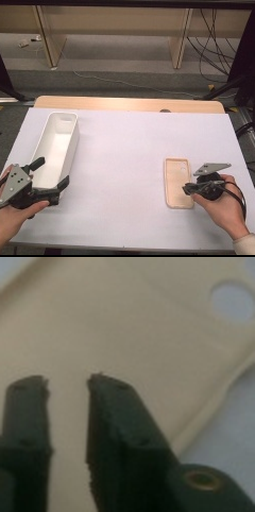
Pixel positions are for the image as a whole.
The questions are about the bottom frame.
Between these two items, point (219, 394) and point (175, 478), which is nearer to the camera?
point (175, 478)

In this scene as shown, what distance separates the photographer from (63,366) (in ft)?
0.48

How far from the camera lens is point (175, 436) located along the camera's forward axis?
0.472 ft

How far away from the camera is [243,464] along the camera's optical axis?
5.74 inches

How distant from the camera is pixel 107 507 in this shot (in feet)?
0.28

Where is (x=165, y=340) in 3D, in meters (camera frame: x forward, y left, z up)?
(0.157, -0.012, 0.015)

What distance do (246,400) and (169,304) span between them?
4.2 cm

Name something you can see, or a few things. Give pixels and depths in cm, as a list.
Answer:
- phone case (125, 330): 15.6 cm

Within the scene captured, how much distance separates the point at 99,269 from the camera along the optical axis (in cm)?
16.4

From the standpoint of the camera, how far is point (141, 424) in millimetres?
85

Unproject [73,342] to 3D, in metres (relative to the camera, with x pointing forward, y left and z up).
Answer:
(0.151, 0.019, 0.015)

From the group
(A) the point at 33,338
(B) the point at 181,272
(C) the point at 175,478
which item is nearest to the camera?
(C) the point at 175,478

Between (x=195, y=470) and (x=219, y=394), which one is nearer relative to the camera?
(x=195, y=470)

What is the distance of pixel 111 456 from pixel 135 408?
0.041ft

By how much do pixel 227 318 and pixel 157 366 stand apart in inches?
1.26

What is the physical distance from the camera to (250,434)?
150mm

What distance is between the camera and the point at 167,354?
15.5cm

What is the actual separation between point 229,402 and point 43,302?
0.07 meters
